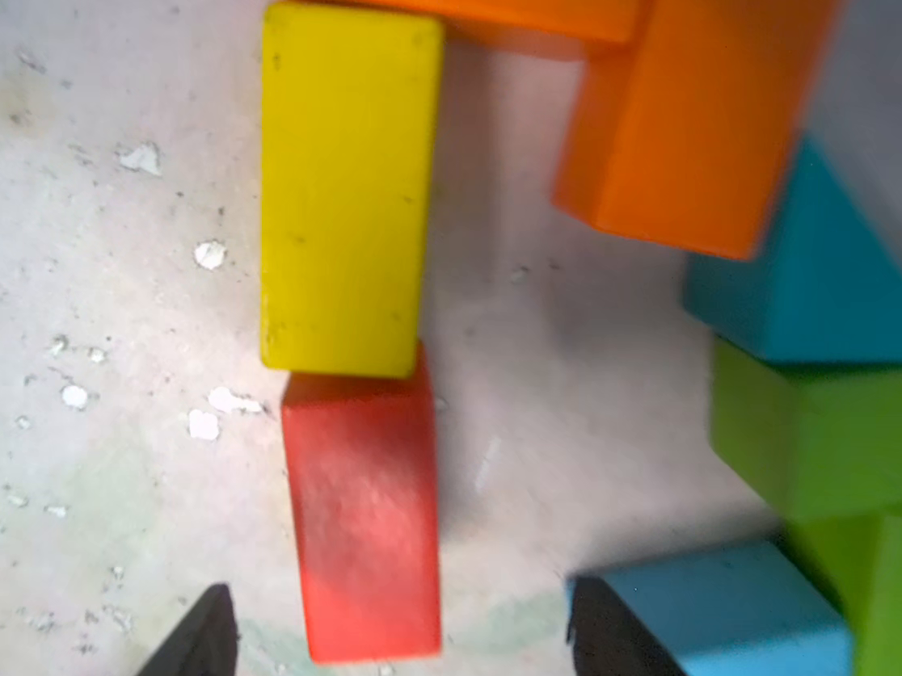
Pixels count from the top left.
> Measured side to side, is the red brick at (364, 514) larger than 2 in?
No.
> What's the 3D distance the red brick at (364, 514) to the yellow brick at (349, 186)?
Roughly 2.4 in.
> Could you estimate how far the yellow brick at (349, 186) is from the camera?
Roughly 3.7 in.
> How long is the red brick at (364, 514)?
Roughly 2.4 in.
> Report the depth value at the red brick at (364, 514).
Roughly 4.3 in.
